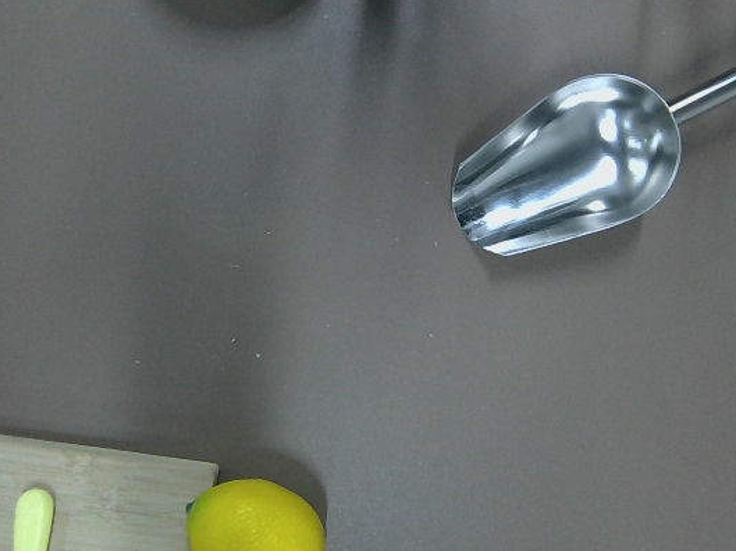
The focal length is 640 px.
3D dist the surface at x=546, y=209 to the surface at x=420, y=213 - 0.084 metres
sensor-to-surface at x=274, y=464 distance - 0.433 metres
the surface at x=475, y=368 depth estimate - 0.442 metres
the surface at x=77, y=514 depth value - 0.413 metres
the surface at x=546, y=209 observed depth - 0.425 metres
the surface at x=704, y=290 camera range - 0.451 metres
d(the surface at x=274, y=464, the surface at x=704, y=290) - 0.322 metres
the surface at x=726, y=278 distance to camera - 0.452 metres
